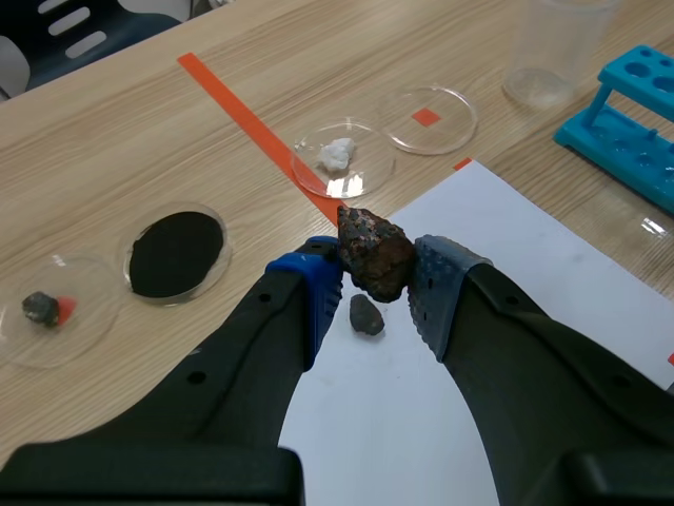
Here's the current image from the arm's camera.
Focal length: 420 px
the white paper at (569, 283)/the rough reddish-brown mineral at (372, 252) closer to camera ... rough reddish-brown mineral
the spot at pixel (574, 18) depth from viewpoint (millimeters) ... 320
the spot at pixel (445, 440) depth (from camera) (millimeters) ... 245
